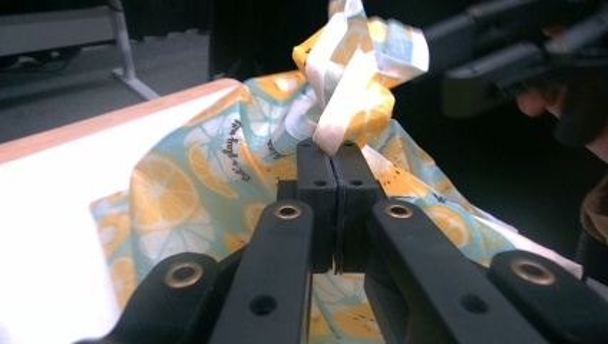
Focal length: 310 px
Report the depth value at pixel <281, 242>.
0.07 m.
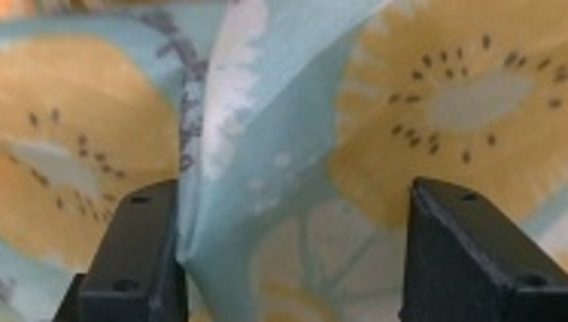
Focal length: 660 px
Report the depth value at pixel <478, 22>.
0.09 m.
